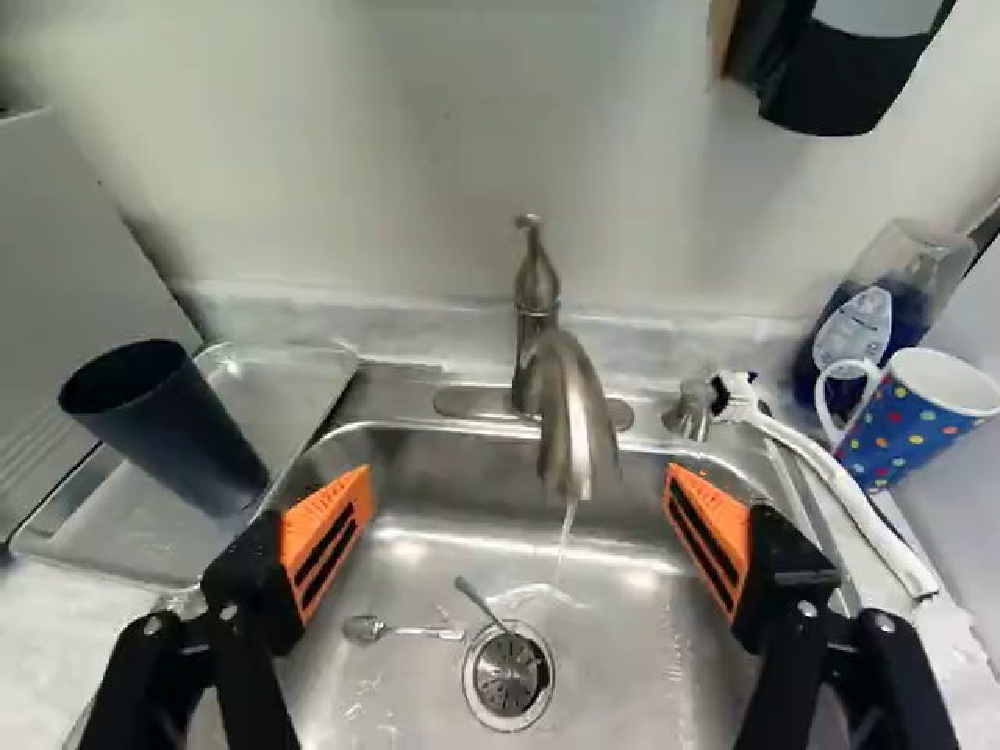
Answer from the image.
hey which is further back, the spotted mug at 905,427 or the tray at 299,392 The tray
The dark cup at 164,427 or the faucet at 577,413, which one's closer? The faucet
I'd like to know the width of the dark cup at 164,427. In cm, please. Approx. 8.5cm
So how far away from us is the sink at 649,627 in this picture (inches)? Approx. 18.9in
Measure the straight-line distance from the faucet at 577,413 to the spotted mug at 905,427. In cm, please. Approx. 34.2cm
